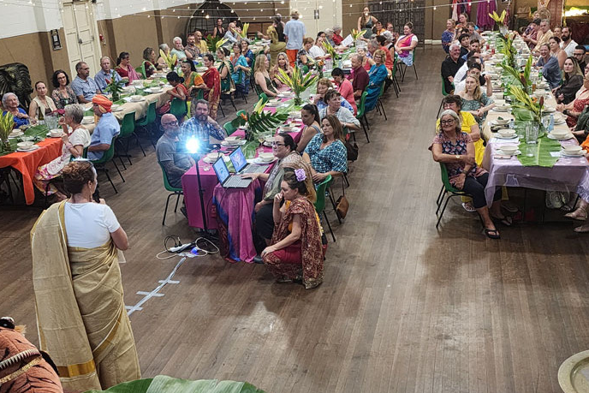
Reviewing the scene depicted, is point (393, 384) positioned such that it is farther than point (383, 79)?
No

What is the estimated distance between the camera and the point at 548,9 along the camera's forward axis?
17273 millimetres

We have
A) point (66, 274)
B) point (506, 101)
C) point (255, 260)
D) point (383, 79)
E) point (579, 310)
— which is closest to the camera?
point (66, 274)

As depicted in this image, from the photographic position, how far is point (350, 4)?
19.5 m

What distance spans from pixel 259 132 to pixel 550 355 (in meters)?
3.77

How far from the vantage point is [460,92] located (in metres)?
8.02

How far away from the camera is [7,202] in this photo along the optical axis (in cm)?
742

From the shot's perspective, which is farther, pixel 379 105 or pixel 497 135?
pixel 379 105

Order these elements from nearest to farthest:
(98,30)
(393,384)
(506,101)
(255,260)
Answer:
(393,384)
(255,260)
(506,101)
(98,30)

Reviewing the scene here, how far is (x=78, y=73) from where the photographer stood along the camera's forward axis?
9.42 metres

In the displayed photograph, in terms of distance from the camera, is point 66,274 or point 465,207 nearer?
point 66,274

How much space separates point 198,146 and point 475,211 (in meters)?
2.75

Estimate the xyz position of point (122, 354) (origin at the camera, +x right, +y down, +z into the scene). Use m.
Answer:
(-0.91, 0.84, 3.45)

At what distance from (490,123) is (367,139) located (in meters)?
2.80

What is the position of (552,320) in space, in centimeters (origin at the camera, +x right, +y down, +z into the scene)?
(178, 86, 448)

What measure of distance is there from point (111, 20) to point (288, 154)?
1027cm

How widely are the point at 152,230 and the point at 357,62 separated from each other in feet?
15.2

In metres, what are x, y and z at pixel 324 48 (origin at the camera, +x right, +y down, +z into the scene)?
(0.58, -2.81, 12.59)

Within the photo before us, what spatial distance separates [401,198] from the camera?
276 inches

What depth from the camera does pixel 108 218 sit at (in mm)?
3153

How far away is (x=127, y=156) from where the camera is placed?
9056 millimetres

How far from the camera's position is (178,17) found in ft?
57.9

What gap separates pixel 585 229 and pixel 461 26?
30.2 feet
